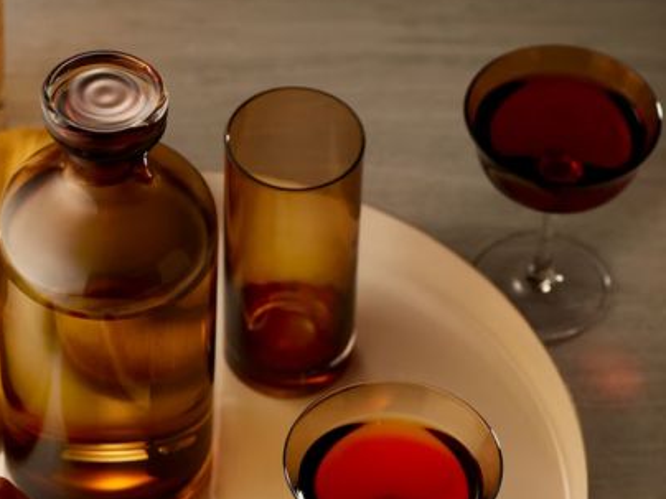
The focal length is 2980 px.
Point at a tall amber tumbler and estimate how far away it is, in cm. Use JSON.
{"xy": [290, 239], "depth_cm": 140.2}
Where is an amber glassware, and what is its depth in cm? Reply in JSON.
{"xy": [107, 305], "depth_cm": 128.4}
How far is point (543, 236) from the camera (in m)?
1.53
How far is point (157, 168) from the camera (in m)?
1.29
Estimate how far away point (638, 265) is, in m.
1.55
